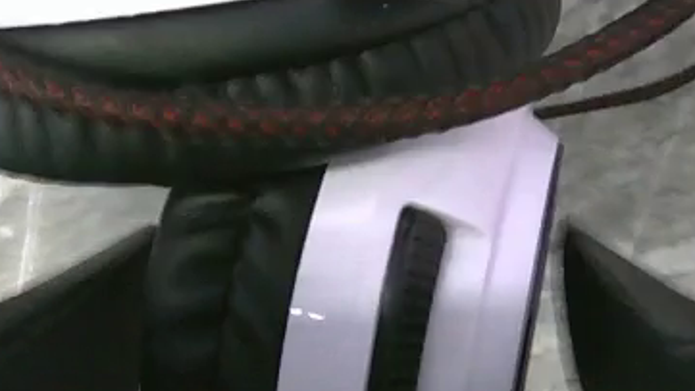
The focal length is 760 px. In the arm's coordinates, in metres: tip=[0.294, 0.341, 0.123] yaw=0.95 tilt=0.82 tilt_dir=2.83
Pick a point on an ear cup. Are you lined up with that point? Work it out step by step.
Ear cup: at (228, 245)
Spot straight below the gripper: (358, 247)
Offset right in the image ≈ 0.000 m
Offset up in the image ≈ 0.011 m
Image right, in the arm's axes = (cos(yaw), sin(yaw)) = (cos(0.95), sin(0.95)) = (0.582, 0.813)
Image up, in the arm's axes = (-sin(yaw), cos(yaw)) = (-0.813, 0.582)
Move = offset right · image right + offset up · image up = 0.000 · (0.582, 0.813) + 0.011 · (-0.813, 0.582) = (-0.009, 0.006) m
Goal = tip + move = (0.294, 0.341) + (-0.009, 0.006) = (0.285, 0.347) m
Distance to move = √((-0.009)² + 0.006²) = 0.011 m
Lined up (within 0.02 m)? 0.011 < 0.02, so yes
